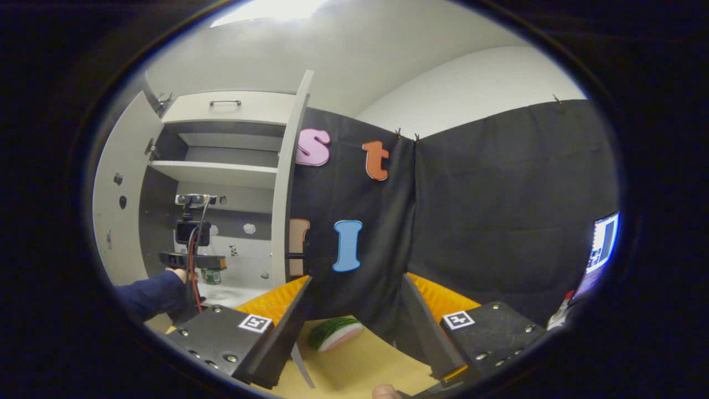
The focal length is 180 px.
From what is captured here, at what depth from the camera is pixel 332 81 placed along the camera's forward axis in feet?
5.595

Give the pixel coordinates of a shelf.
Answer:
(213, 173)

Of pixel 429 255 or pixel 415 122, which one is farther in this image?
pixel 415 122

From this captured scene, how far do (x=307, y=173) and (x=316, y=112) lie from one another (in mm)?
441

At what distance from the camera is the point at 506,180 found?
65.8cm

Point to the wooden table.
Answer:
(360,366)

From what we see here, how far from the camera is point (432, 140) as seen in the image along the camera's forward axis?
111.5 cm

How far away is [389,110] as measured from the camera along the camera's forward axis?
1796mm

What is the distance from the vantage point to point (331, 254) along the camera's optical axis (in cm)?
83.6

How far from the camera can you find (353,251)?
0.894 m

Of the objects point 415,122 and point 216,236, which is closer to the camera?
point 216,236

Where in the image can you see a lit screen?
[604,244]

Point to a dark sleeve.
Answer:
(149, 296)

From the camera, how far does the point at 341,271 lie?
33.47 inches

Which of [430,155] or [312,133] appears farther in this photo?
[430,155]

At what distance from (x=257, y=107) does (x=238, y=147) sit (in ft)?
0.953

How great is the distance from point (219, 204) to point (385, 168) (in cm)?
93.0

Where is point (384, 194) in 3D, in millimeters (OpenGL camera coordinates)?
(173, 59, -1046)

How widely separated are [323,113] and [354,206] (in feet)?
2.092

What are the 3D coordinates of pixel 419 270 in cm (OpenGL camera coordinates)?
(38.6, -46.0, -96.6)

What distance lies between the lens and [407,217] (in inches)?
42.45

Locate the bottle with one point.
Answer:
[211, 275]
